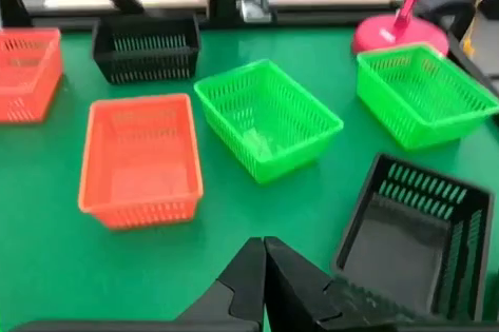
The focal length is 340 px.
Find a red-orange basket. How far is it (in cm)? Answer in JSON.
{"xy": [140, 190], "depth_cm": 36.9}
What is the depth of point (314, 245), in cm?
33.1
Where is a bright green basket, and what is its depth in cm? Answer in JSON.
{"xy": [270, 120], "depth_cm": 44.0}
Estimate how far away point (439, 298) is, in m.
0.294
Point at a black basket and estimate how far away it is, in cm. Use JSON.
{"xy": [415, 241], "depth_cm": 33.2}
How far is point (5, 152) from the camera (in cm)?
40.5
